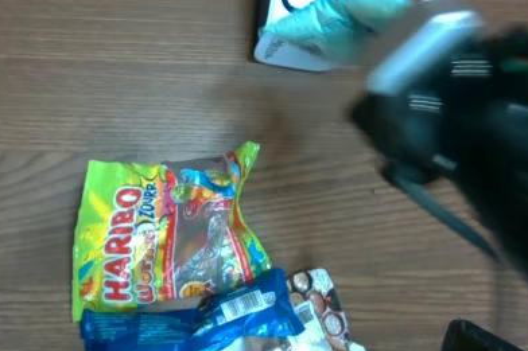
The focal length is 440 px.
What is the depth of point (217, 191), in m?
0.375
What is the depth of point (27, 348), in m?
0.374
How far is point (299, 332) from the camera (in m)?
0.382
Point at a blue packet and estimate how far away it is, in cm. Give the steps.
Position in the image: (138, 342)
Edges: (85, 348), (289, 304)
Size in pixels = √((289 − 85)² + (348 − 304)²) = 209 px
Physical size ≈ 17.6 cm
Distance from the camera = focal length × physical size / size in pixels = 440 × 17.6 / 209 = 37.1 cm
